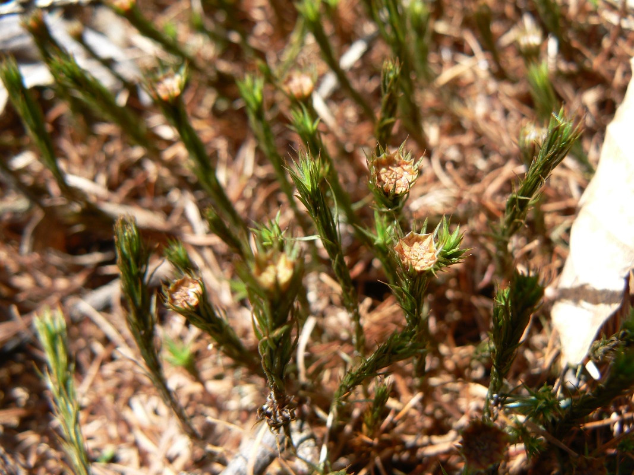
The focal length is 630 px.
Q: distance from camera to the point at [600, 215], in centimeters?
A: 7.7cm
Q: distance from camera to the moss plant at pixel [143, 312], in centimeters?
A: 7.6cm
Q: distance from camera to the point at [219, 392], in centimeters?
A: 8.9cm
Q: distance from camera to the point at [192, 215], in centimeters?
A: 10.2cm
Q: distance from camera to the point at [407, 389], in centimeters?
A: 8.3cm
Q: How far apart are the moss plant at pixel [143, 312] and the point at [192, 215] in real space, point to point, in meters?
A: 0.029m
